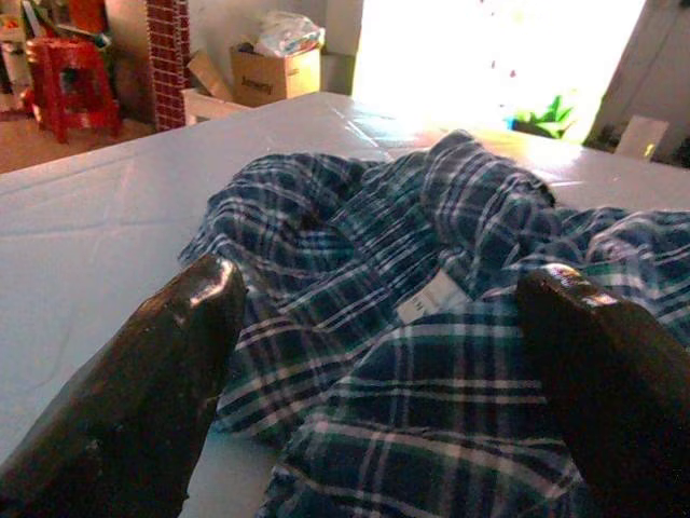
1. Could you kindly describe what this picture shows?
A crumpled plaid garment in dark blue, green and white lies on a pale surface between two dark gripper fingers, with a red stool, a cardboard box and a bright opening behind it.
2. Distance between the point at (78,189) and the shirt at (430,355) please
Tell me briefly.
approx 26.9 cm
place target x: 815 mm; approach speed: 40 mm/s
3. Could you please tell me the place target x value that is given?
The place target x is 815 mm.
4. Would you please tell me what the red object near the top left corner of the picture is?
It is a red stool.
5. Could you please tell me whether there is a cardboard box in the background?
Yes, there is a cardboard box in the background.
